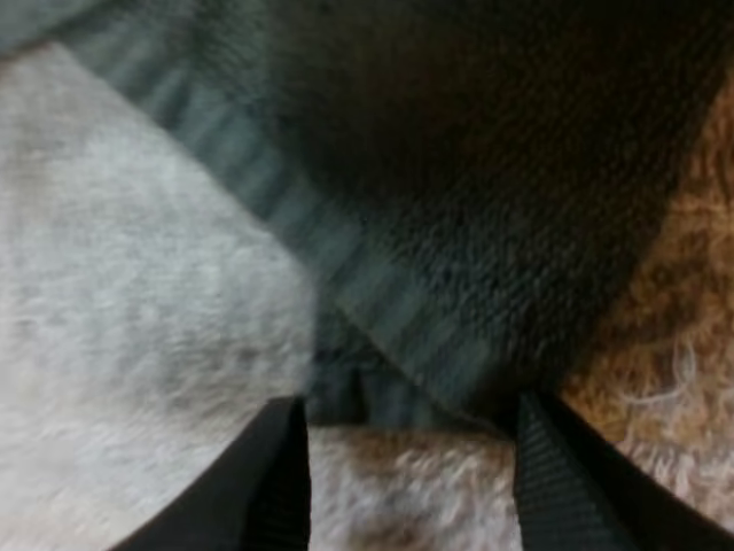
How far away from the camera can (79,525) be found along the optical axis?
0.542ft

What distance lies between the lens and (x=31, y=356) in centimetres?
16.2

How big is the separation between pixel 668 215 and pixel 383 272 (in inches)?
1.94

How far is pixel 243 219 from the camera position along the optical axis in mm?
139

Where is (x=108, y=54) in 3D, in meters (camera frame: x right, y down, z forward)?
(-0.055, -0.048, 0.145)

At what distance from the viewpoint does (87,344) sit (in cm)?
15.8

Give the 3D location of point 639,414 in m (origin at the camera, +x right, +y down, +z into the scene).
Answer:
(0.048, 0.024, 0.129)

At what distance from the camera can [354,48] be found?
0.122 meters

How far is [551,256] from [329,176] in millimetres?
41

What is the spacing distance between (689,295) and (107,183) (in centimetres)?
11.9

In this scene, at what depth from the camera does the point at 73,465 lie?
163 millimetres

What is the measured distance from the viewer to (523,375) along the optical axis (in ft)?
0.391

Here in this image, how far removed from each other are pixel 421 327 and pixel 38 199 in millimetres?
94

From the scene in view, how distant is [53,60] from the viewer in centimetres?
15.1

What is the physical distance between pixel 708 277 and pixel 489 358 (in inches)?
1.66

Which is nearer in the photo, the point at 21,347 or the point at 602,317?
the point at 602,317

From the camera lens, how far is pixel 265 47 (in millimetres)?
127

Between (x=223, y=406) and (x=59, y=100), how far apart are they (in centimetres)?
7.5

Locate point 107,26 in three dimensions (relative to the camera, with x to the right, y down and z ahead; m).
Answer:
(-0.056, -0.054, 0.147)
